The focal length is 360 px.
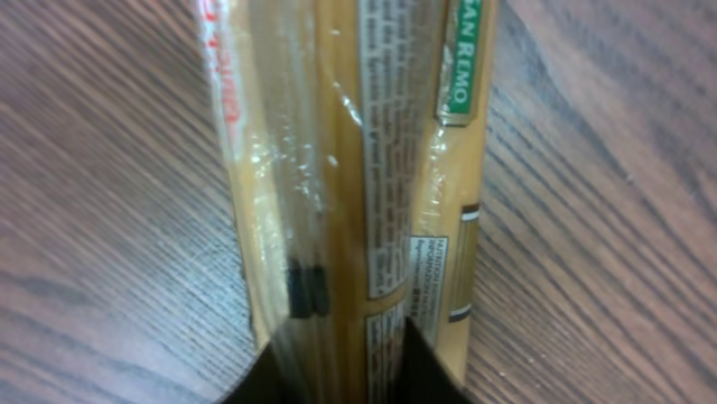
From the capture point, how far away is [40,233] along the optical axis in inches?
4.84

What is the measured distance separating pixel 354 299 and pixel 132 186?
90 mm

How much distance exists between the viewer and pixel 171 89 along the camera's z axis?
10.8 centimetres

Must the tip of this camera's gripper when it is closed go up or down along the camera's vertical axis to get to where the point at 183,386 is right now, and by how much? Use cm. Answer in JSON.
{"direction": "down", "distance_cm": 3.5}

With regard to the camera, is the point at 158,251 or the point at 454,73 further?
the point at 158,251

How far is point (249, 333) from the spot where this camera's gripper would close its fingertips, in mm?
51

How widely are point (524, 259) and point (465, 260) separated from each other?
20mm

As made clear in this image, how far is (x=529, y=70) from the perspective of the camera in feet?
0.33

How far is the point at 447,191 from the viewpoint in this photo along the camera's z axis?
0.10 m

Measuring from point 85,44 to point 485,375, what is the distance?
0.17 metres

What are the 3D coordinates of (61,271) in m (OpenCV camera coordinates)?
(-0.103, 0.025, 0.126)

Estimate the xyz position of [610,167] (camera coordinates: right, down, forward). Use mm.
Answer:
(75, -10, 106)

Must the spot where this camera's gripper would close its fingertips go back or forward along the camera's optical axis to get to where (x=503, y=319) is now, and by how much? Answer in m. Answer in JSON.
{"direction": "forward", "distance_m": 0.025}

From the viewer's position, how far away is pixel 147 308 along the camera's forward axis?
0.418 feet

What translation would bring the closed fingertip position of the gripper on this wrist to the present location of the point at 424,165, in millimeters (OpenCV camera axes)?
(19, -45, 7)

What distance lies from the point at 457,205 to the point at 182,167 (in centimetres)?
8.5

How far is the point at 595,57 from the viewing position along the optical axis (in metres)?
0.10

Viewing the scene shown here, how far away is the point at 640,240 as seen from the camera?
0.11 metres

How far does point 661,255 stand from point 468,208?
0.06 metres

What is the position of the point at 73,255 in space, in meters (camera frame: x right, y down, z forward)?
(-0.097, 0.019, 0.124)

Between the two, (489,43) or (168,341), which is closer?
(489,43)

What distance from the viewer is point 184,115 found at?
0.11 metres

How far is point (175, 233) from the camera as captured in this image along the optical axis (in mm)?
120

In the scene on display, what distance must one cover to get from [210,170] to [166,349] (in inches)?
2.76

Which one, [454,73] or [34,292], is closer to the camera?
[454,73]
